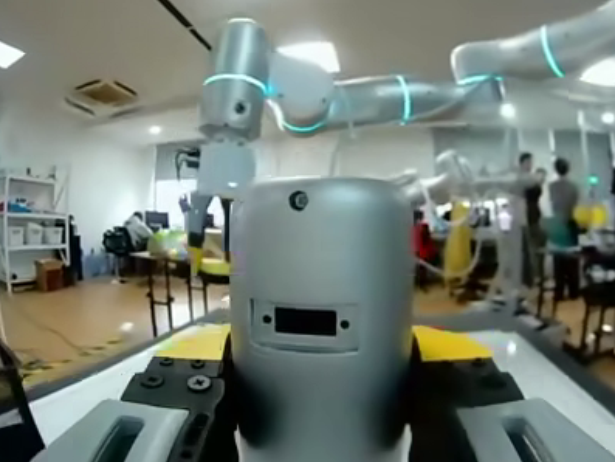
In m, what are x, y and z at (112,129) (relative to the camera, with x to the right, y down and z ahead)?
(-3.295, -1.570, 4.596)

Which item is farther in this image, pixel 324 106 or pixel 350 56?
pixel 350 56

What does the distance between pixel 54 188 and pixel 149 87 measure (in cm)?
213.2

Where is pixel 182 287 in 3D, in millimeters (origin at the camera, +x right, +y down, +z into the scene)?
(-1569, 739, 3884)

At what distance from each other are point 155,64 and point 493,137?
14.654ft

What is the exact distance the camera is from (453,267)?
3.30 m

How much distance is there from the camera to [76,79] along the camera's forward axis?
9.530 feet

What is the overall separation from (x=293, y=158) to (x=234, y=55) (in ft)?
14.98

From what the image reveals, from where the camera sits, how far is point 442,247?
3885 millimetres

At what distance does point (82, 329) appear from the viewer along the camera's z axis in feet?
7.54

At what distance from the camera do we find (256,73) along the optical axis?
442 mm

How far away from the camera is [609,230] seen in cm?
292.6

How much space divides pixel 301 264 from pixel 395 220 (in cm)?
2.5

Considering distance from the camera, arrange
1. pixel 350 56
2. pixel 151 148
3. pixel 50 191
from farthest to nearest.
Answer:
pixel 151 148 → pixel 50 191 → pixel 350 56

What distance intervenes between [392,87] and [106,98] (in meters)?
4.42

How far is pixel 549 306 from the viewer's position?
210.5 centimetres

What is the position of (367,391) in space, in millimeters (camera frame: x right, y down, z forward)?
(14, 40, 74)

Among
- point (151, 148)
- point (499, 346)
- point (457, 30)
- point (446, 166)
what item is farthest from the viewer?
point (151, 148)

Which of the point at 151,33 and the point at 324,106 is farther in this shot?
the point at 151,33

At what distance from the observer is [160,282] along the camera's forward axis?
4.51 m

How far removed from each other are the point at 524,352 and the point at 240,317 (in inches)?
19.27

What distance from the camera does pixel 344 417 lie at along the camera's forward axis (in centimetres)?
7.3

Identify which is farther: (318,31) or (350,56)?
(350,56)
